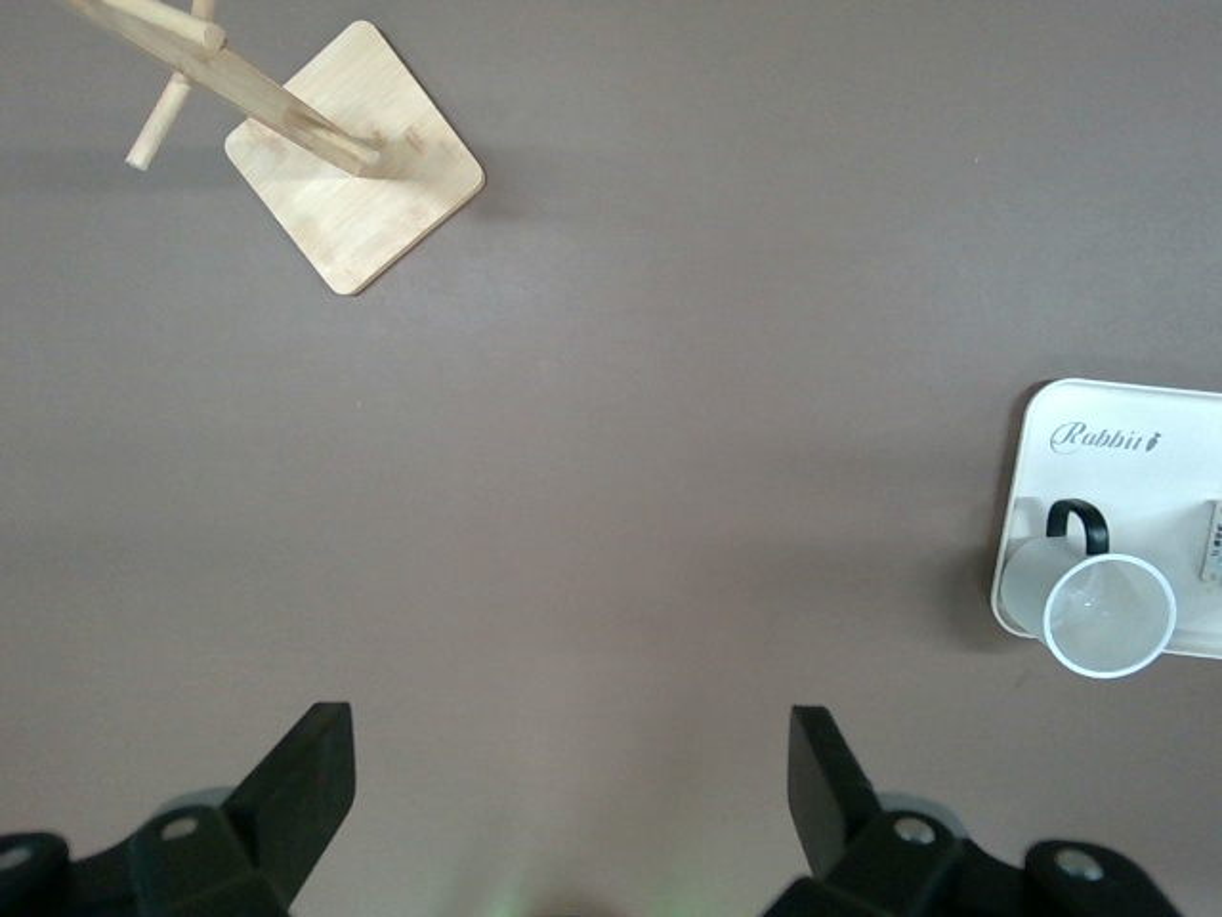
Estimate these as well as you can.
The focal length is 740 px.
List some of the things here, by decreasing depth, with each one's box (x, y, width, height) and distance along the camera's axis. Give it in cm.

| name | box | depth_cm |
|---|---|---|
| white tray | [991, 378, 231, 279] | 60.9 |
| white mug | [1001, 499, 175, 179] | 60.6 |
| wooden mug rack | [61, 0, 424, 294] | 51.0 |

